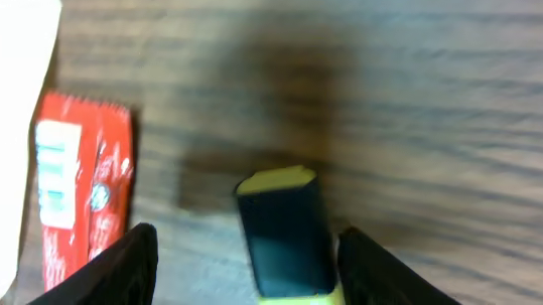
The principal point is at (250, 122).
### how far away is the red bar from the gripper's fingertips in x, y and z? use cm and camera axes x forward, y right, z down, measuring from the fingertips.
[1.0, -5.4, -1.1]

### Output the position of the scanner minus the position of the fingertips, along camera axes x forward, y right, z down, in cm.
[-0.7, 0.9, -0.4]

